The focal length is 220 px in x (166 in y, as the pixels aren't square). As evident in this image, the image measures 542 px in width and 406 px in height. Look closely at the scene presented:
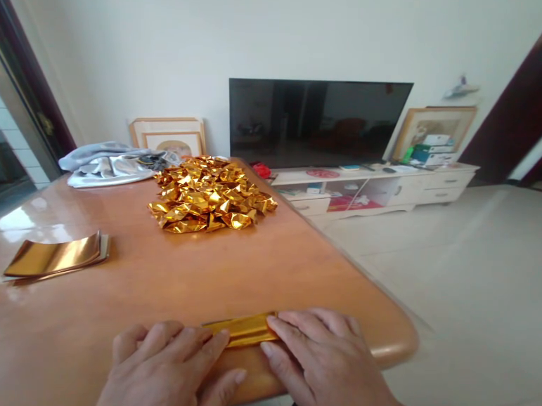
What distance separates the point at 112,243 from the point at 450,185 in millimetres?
2668

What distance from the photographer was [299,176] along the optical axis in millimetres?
1711

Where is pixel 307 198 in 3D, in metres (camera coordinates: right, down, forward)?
(0.252, -0.051, 1.739)

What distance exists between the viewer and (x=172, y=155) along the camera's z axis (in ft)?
3.68

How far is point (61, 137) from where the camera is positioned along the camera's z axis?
1.06m

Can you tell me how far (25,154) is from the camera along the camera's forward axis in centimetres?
110.7

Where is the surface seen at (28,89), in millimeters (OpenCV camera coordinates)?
(-1145, -714, 880)

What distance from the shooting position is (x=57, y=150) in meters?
1.08

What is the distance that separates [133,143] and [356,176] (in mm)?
1644

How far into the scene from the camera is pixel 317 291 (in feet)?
1.23

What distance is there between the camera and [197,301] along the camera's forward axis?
327mm

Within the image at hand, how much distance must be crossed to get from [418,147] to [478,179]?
810 millimetres

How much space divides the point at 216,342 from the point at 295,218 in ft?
1.37

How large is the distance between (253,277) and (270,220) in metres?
0.23

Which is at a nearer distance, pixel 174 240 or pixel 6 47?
pixel 174 240

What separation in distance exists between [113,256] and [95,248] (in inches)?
1.55

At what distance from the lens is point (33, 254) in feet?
1.14

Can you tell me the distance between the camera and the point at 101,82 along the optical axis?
1.25m

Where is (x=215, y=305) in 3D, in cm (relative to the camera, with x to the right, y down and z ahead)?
(-8.3, 19.9, 32.4)
